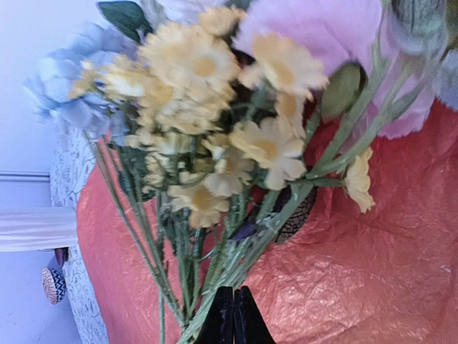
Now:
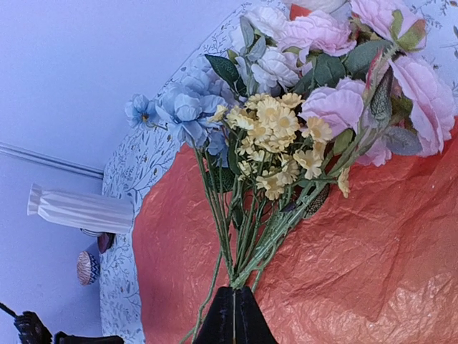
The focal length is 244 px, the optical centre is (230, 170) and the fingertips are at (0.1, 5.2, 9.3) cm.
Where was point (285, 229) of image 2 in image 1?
[243, 268]
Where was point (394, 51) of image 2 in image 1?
out of view
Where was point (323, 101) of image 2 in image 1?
[288, 2]
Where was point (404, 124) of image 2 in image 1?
out of view
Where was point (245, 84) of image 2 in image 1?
[153, 28]
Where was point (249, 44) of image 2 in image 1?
out of view
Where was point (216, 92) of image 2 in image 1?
[114, 49]
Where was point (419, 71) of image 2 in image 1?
out of view
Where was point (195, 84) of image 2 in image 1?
[82, 43]
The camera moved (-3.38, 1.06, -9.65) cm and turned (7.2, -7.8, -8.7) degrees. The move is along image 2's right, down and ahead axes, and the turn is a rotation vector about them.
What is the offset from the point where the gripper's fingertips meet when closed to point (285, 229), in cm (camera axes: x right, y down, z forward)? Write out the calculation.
In image 1: (243, 268)
Lens distortion: small
Without the rotation = (243, 268) rotated by (-7.2, 7.8, 8.7) degrees = (260, 311)
Shift in y = 311 - 229 = 82 px
Pixels from centre = 311 - 170 = 141 px
Depth = (focal length * move down - pixels from centre * move ahead) / shift = (244 * 1.06 - 141 * (-9.65)) / 82 = (258.64 - (-1360.65)) / 82 = 1619.29 / 82 = 19.7 cm
Right of the camera ~ 4.6 cm
Down from the camera ~ 4.9 cm
From the fingertips = (right, down, depth) - fingertips = (4.6, 4.9, 19.7) - (0.1, 5.2, 9.3) = (4.5, -0.3, 10.4) cm
Between the fingers? no
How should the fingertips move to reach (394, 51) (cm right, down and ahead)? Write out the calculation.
In image 1: out of view, so can't triangulate
Depth ~ 12.1 cm
Right of the camera ~ 10.7 cm
Down from the camera ~ -7.7 cm
From the fingertips = (right, down, depth) - fingertips = (10.7, -7.7, 12.1) - (0.1, 5.2, 9.3) = (10.6, -12.9, 2.8) cm
Between the fingers? no
